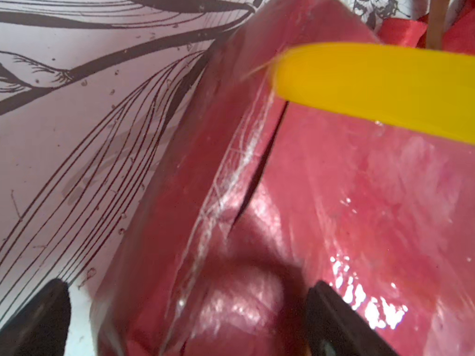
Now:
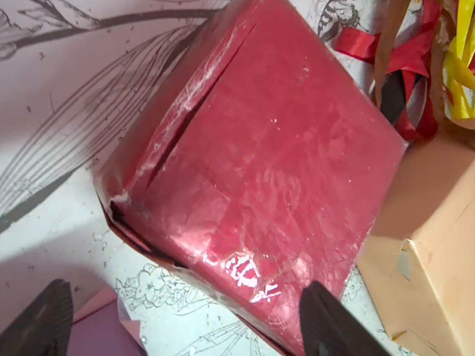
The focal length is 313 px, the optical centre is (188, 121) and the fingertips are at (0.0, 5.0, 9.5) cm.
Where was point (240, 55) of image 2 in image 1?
[289, 113]
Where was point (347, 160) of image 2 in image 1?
[456, 227]
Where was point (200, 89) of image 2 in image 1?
[240, 182]
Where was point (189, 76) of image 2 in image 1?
[218, 161]
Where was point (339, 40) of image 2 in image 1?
[380, 34]
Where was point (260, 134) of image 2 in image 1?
[330, 225]
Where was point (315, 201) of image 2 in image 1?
[426, 306]
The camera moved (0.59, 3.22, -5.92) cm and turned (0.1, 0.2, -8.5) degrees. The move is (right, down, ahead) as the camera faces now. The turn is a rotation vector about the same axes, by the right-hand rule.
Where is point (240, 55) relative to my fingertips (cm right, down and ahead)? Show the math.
Same point in image 1: (289, 113)
Lens distortion: small
Without the rotation = (289, 113) rotated by (-0.1, -0.2, 8.5) degrees = (288, 128)
Disparity in y = 128 - 55 = 73 px
Pixels from centre = 128 - 121 = 7 px
Depth = (focal length * move down - pixels from centre * move ahead) / disparity = (313 * 3.22 - 7 * (-5.92)) / 73 = (1007.86 - (-41.44)) / 73 = 1049.3 / 73 = 14.4 cm
Right of the camera ≈ 2.4 cm
Down from the camera ≈ -2.8 cm
Offset = (right, down, depth) - fingertips = (2.4, -2.8, 14.4) - (0.0, 5.0, 9.5) = (2.4, -7.8, 4.9) cm
Between the fingers? no
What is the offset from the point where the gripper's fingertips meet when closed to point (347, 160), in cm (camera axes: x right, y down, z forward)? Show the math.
Same point in image 1: (456, 227)
Lens distortion: small
Without the rotation = (456, 227) rotated by (-0.1, -0.2, 8.5) degrees = (436, 266)
Disparity in y = 266 - 160 = 106 px
Pixels from centre = 266 - 121 = 145 px
Depth = (focal length * move down - pixels from centre * move ahead) / disparity = (313 * 3.22 - 145 * (-5.92)) / 106 = (1007.86 - (-858.4)) / 106 = 1866.26 / 106 = 17.6 cm
Right of the camera ≈ 9.0 cm
Down from the camera ≈ 2.0 cm
Offset = (right, down, depth) - fingertips = (9.0, 2.0, 17.6) - (0.0, 5.0, 9.5) = (9.0, -3.0, 8.1) cm
Between the fingers? no
